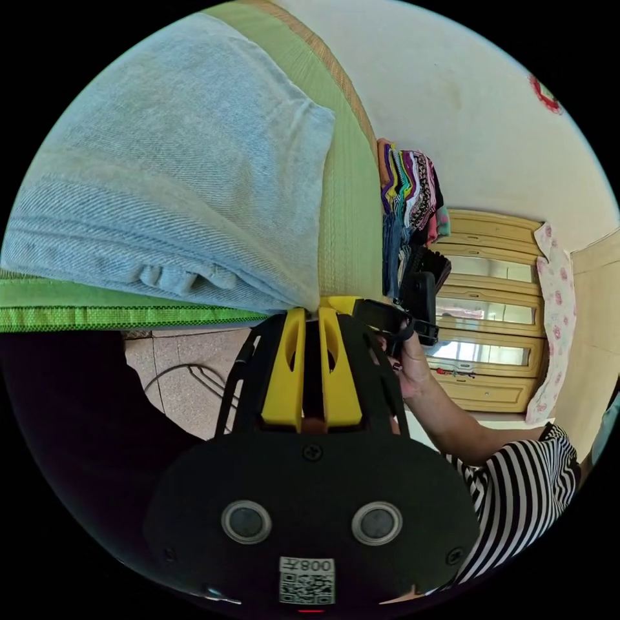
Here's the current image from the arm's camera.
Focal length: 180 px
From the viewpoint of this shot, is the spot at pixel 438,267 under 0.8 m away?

no

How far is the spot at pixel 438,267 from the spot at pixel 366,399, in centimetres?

140.1 cm

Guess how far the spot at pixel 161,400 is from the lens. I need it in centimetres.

64.1 cm

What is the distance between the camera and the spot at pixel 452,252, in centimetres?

149.5 cm

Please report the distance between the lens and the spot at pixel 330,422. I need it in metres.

0.061 m

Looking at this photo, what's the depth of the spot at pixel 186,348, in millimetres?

718 mm

